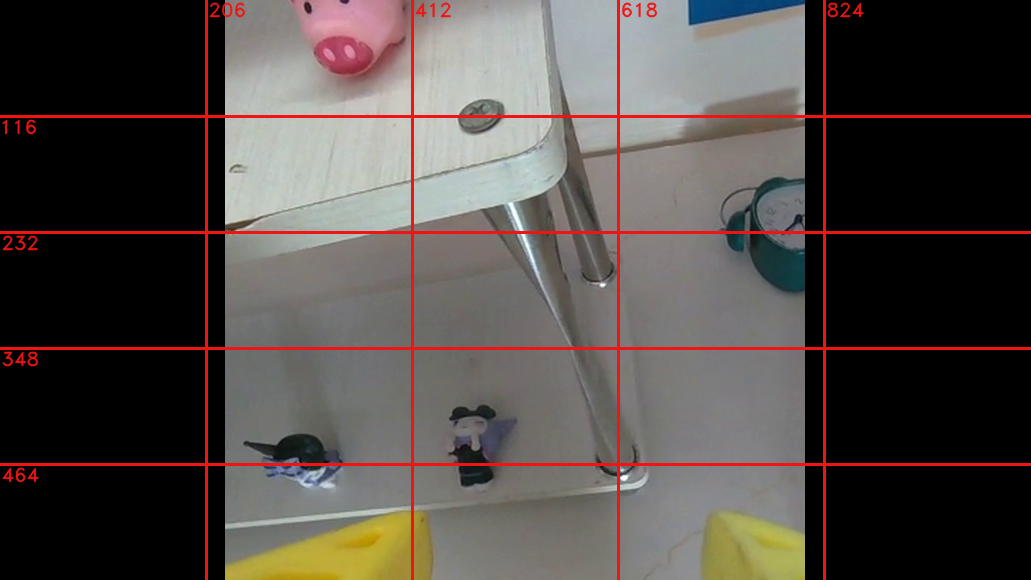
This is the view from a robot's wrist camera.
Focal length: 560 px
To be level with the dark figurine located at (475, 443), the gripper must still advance 9.3 inches.
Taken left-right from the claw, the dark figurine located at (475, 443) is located 2.4 inches left.
